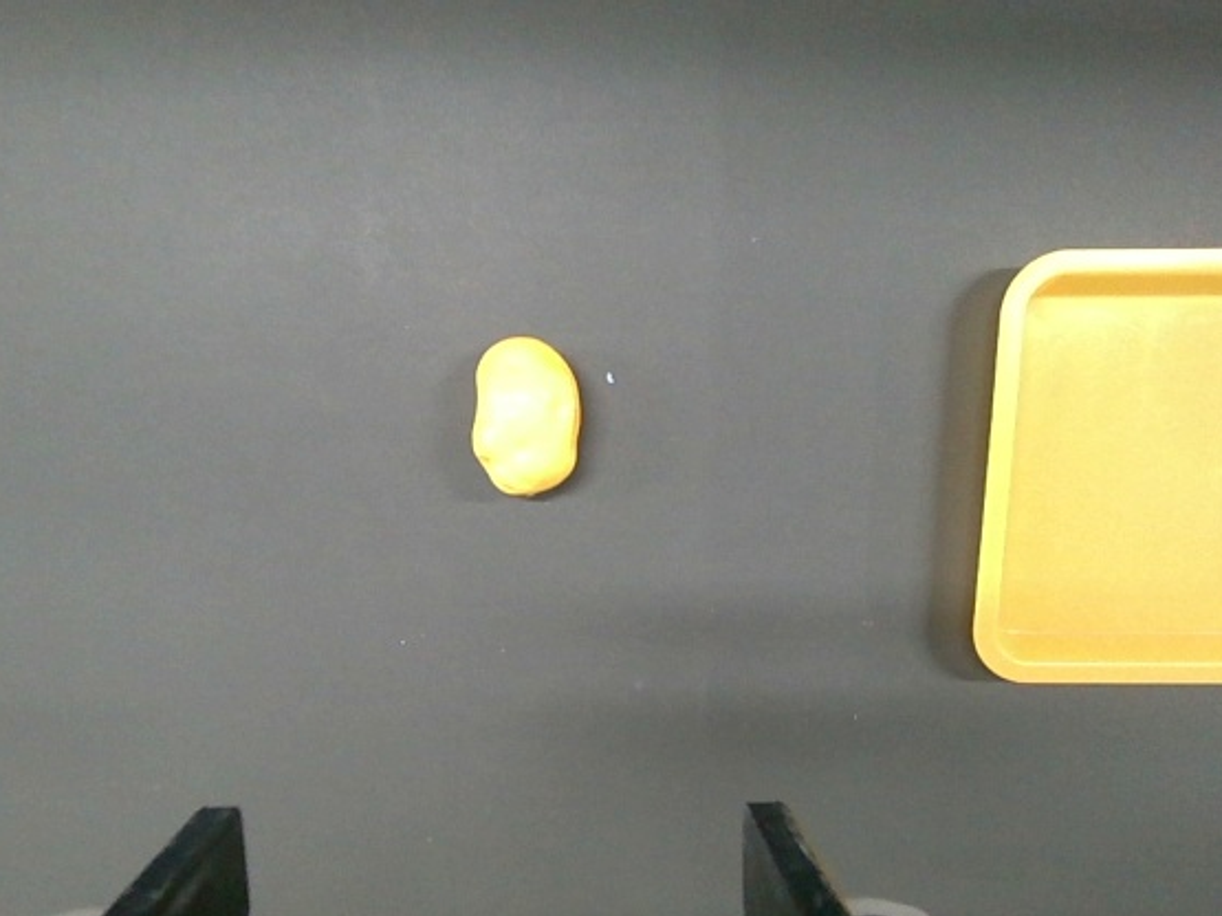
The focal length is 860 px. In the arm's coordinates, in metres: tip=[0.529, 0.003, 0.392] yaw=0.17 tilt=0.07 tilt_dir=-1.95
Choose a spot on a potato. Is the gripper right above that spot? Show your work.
Potato: at (527, 386)
Spot straight below the gripper: (558, 542)
Gap right in the picture ≈ -0.015 m
Gap up in the picture ≈ 0.100 m
Picture right, in the arm's axes = (cos(yaw), sin(yaw)) = (cos(0.17), sin(0.17)) = (0.986, 0.169)
Picture up, in the arm's axes = (-sin(yaw), cos(yaw)) = (-0.169, 0.986)
Move = gap right × picture right + gap up × picture up = -0.015 × (0.986, 0.169) + 0.100 × (-0.169, 0.986) = (-0.032, 0.096) m
Goal = tip + move = (0.529, 0.003) + (-0.032, 0.096) = (0.497, 0.099) m
Distance to move = √((-0.032)² + 0.096²) = 0.101 m
Lined up (within 0.02 m)? 0.101 ≥ 0.02, so no
